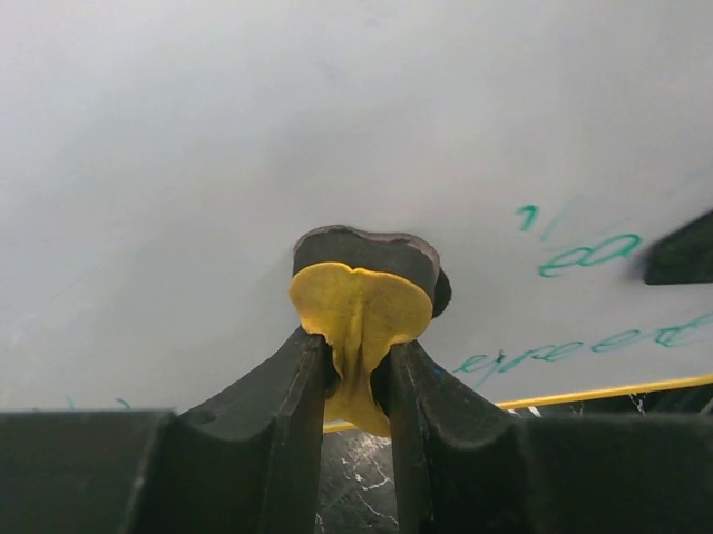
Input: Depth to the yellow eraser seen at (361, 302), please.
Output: 11.7 cm.
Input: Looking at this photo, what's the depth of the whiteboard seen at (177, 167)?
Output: 10.8 cm.
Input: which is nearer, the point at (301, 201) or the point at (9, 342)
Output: The point at (301, 201).
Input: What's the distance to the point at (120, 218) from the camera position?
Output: 11.8 cm.
